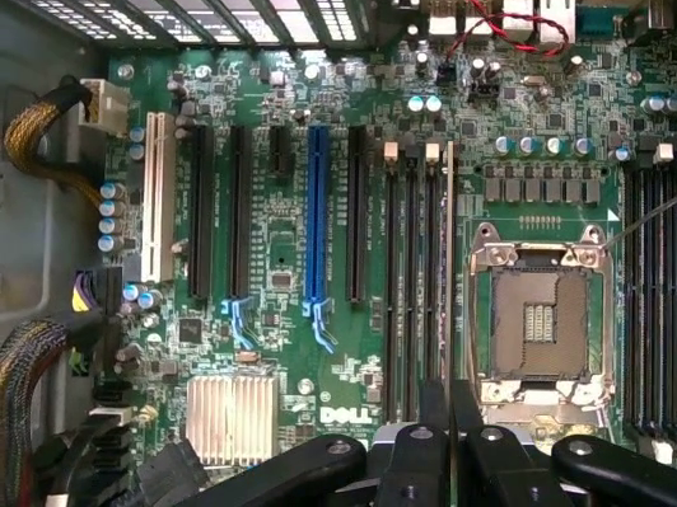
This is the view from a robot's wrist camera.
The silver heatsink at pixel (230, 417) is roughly 5 centimetres across.
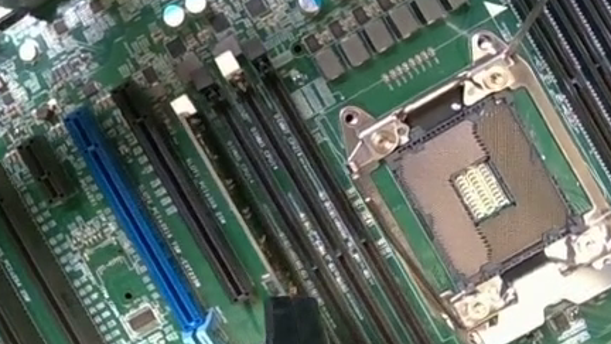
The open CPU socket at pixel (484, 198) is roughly 8 centimetres across.
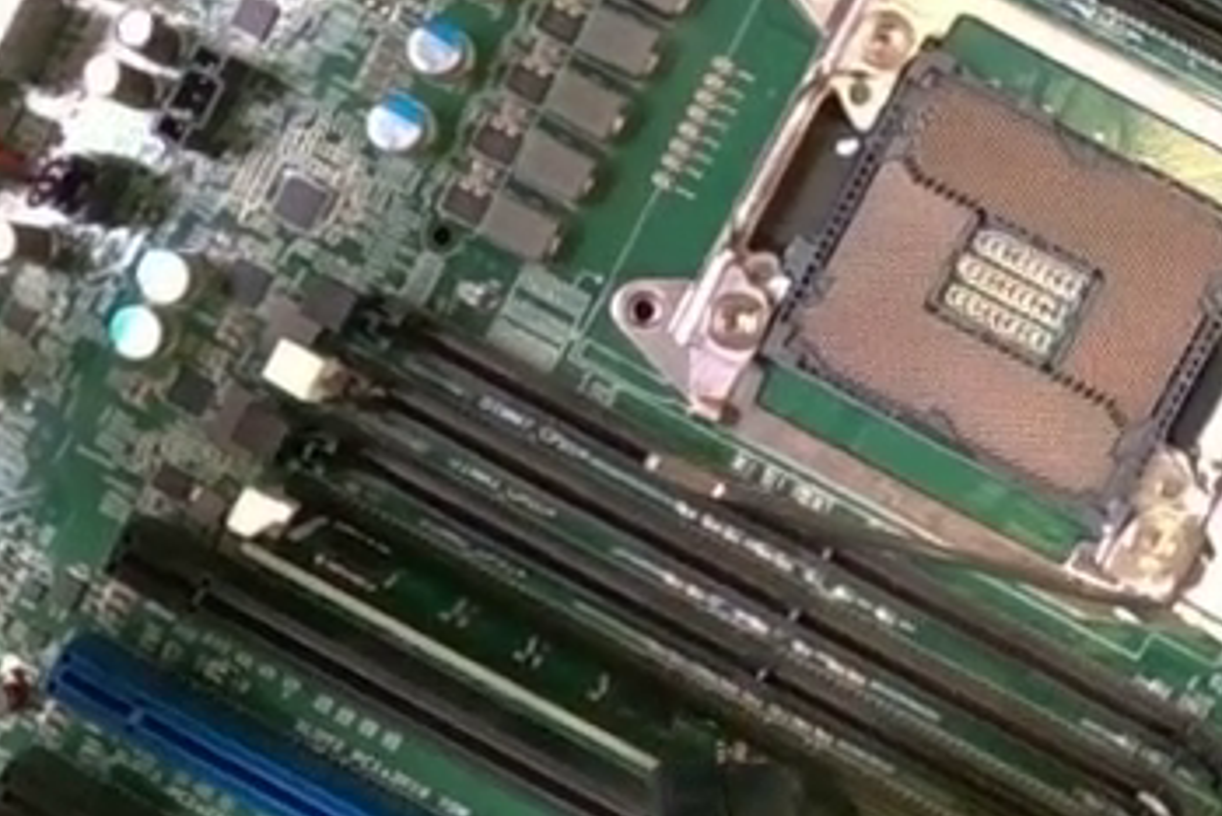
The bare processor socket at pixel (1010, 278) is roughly 6 centimetres across.
